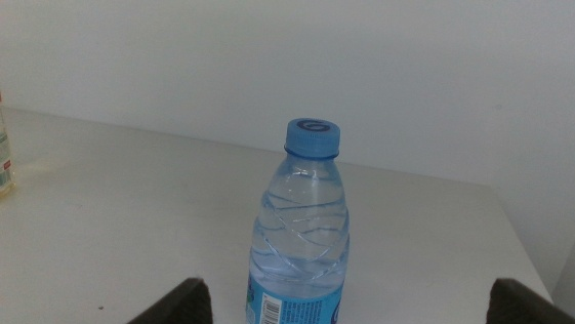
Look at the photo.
**Question:** Need the left-right offset of the blue cap wrt the fingertips. Give it in centimetres.
**Answer:** left by 1.6

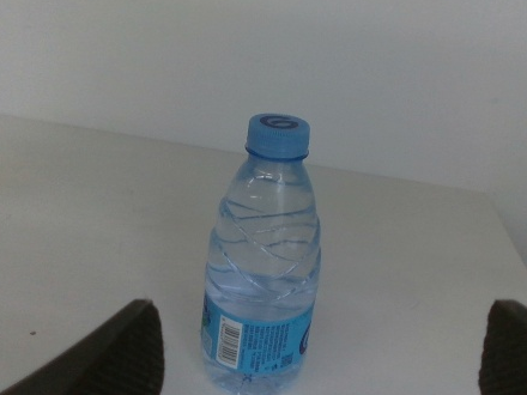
**Question:** Need the left-right offset of the bottle @ (x=262, y=268) wrt the fingertips. Give it in centimetres.
**Answer:** left by 2.5

